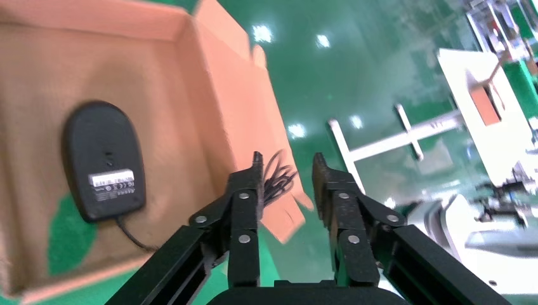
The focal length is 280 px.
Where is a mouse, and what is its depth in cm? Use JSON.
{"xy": [104, 162], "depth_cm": 26.1}
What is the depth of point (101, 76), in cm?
30.0
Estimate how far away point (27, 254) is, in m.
0.225
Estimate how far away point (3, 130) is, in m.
0.238
